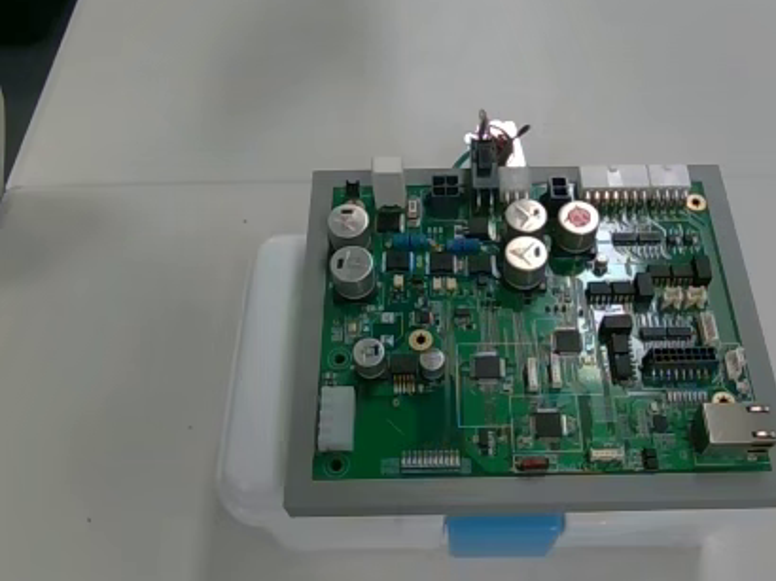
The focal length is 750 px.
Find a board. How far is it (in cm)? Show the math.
Position in the image: (629, 351)
Opposite edges: (323, 332), (737, 328)
Apparent span = sqrt((737 - 323)**2 + (332 - 328)**2) = 414 px
Physical span ~ 17.0 cm
Distance = focal length * physical span / apparent span = 750 * 17.0 / 414 = 30.8 cm
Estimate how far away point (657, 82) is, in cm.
59.3
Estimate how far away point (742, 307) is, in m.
0.309
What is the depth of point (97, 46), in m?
0.619
